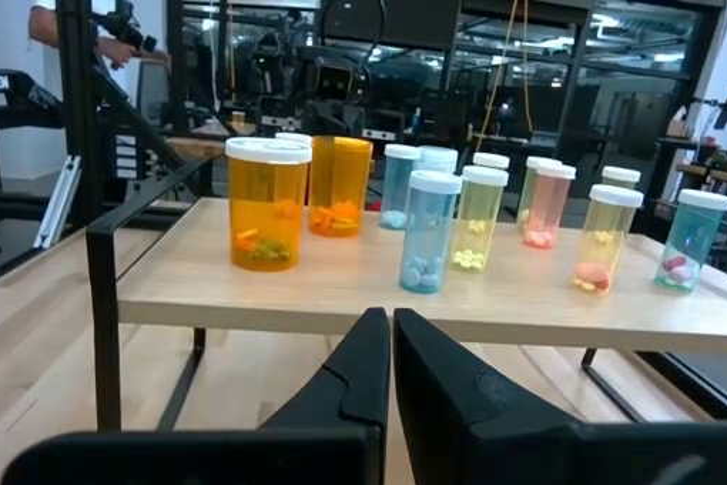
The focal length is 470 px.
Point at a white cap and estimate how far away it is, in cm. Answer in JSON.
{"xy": [267, 150], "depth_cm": 23.6}
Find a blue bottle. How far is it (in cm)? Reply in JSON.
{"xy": [435, 187], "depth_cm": 22.7}
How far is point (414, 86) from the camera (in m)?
4.555
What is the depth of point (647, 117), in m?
4.555
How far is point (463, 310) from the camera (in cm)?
23.6
